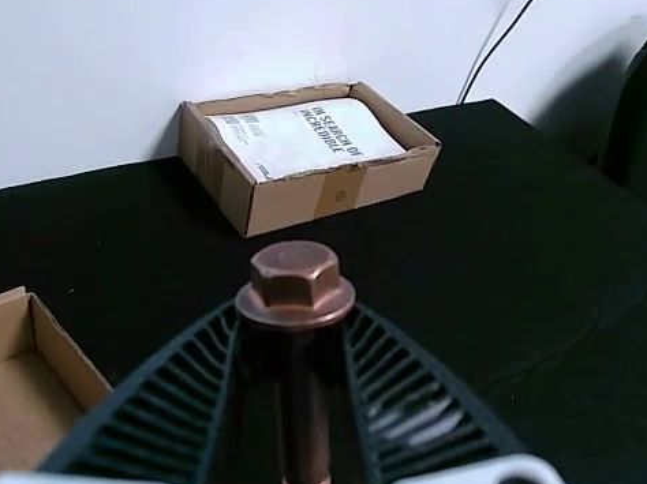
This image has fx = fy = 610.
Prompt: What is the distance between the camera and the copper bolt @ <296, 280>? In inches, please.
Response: Approximately 4.5 inches.

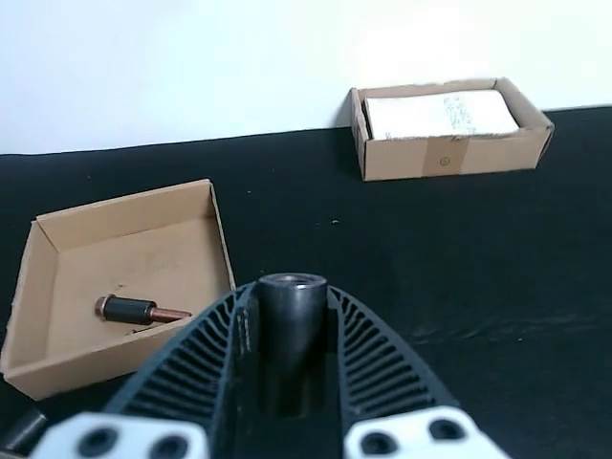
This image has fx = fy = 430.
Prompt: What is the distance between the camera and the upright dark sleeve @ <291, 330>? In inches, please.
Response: Approximately 4.7 inches.

